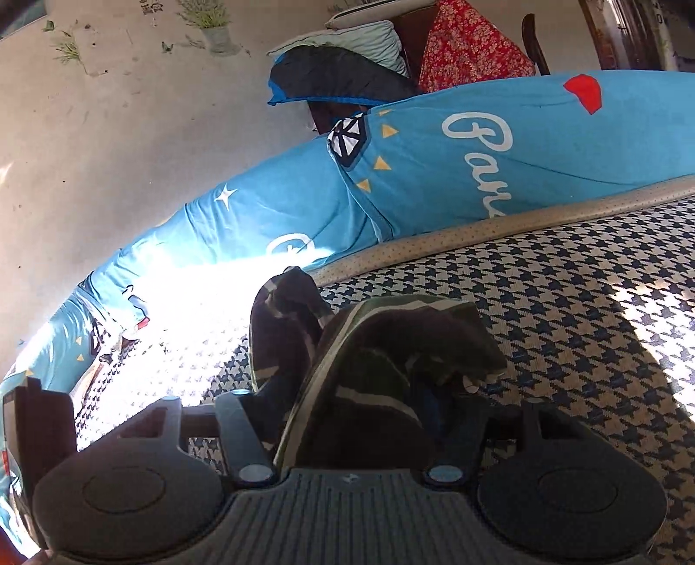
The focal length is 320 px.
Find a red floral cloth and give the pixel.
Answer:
(474, 52)

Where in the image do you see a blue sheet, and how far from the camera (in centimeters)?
[435,183], 36.0 centimeters

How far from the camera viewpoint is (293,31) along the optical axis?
1.316 metres

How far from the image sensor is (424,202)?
0.371m

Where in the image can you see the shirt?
[382, 361]

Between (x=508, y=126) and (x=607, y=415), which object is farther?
(x=508, y=126)

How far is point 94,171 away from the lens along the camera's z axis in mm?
691

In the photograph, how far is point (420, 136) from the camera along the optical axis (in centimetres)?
34.4

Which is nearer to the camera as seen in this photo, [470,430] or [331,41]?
[470,430]

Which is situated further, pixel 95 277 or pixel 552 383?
pixel 95 277

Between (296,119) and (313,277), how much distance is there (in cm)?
125.0

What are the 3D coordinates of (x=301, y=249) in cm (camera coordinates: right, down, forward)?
(-6.6, -7.2, 44.2)

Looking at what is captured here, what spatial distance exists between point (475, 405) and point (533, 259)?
267 millimetres

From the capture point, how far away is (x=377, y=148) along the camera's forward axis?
36.3cm

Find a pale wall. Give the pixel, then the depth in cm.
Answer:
(109, 152), 72.1 cm

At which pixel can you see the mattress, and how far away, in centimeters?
[565,304], 23.4 centimeters

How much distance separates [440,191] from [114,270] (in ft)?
2.134

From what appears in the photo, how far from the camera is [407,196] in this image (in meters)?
0.373

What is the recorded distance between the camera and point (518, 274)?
0.931ft

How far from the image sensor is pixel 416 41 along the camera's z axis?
876 millimetres

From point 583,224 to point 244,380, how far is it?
42.7 centimetres

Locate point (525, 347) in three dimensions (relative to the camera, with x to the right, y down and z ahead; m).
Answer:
(0.140, 0.036, 0.227)
